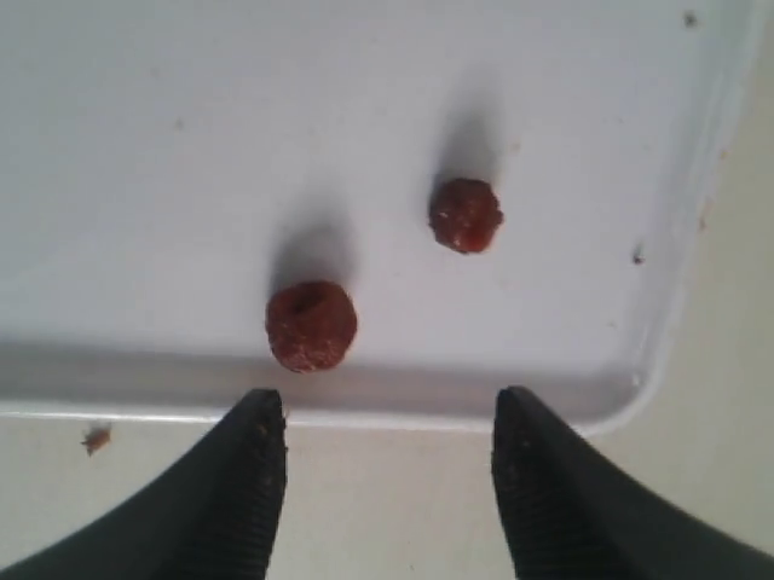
Prompt: Compared with the jaws, is the white tray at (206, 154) on the left or the right?
Response: left

Prompt: the depth at the white tray? Use centimetres.
Response: 17.8 centimetres

